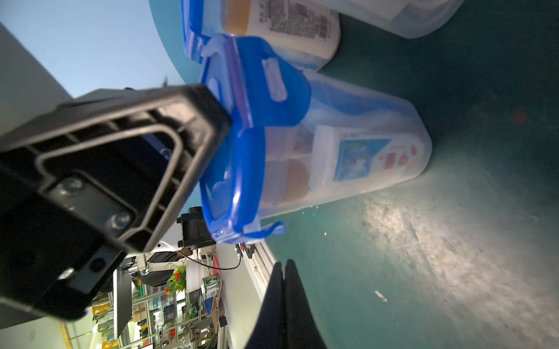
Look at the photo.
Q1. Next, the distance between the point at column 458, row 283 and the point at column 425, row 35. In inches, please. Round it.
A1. Approximately 6 inches.

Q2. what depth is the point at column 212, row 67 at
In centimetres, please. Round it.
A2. Approximately 8 centimetres.

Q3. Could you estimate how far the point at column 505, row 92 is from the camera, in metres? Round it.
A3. Approximately 0.11 metres.

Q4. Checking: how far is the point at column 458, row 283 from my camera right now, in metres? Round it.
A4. Approximately 0.13 metres.

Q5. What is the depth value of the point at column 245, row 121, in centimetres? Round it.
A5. Approximately 6 centimetres.

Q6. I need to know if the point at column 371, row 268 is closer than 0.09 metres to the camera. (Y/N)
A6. N.

